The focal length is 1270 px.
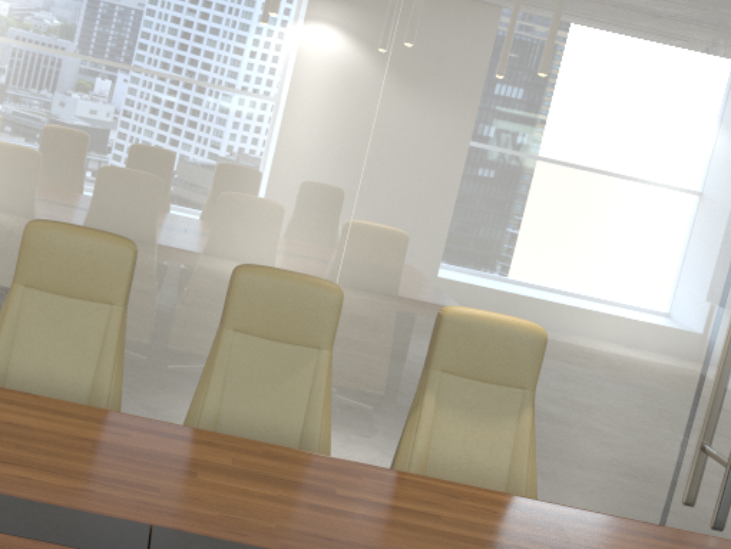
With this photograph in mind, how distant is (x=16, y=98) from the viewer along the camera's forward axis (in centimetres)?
622

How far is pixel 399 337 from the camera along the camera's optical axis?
6646mm

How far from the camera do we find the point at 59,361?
181 inches

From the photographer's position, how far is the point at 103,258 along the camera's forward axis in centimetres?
463

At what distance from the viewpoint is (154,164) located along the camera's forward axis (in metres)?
6.36

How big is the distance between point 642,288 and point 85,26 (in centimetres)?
315

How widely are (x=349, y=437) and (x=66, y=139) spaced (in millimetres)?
2125

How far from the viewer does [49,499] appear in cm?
319

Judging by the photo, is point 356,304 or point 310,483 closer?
point 310,483

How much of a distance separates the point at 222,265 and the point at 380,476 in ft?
8.25

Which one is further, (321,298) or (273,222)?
(273,222)

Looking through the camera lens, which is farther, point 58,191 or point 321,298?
point 58,191

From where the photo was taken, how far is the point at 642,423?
6877 mm

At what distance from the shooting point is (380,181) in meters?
6.52

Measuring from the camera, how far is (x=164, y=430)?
4089 millimetres

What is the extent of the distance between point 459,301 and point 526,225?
1.70ft

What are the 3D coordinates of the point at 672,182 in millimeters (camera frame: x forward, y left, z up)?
(6711, -1560, 470)

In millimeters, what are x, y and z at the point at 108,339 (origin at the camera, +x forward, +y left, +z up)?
(4640, 951, -240)

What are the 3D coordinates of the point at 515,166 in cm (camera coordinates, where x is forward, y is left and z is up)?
(659, -76, 55)

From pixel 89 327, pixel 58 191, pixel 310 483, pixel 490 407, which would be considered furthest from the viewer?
pixel 58 191

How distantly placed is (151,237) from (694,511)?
324cm

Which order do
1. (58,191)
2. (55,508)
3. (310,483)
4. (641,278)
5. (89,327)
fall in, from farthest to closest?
(641,278) > (58,191) > (89,327) > (310,483) > (55,508)

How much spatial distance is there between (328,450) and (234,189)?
208 centimetres
